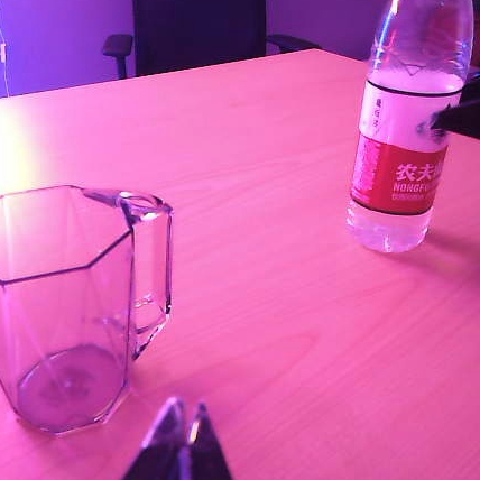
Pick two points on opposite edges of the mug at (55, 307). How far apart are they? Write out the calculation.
True size ≈ 12.3 cm
Opposite edges: (54, 433), (57, 186)
Size in pixels = √((57 − 54)² + (433 − 186)²) = 247 px
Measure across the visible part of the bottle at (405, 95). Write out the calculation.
True size ≈ 5.6 cm
Opposite edges: (364, 87), (450, 105)
Size in pixels = √((450 − 364)² + (105 − 87)²) = 88 px
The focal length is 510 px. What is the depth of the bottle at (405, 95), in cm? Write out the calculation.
Distance = focal length × true size ÷ size in pixels = 510 × 5.6 ÷ 88 = 32.5 cm
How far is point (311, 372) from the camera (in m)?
0.294
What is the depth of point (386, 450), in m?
0.253
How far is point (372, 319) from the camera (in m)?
0.335
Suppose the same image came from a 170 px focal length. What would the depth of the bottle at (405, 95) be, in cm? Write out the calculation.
Distance = focal length × true size ÷ size in pixels = 170 × 5.6 ÷ 88 = 10.8 cm
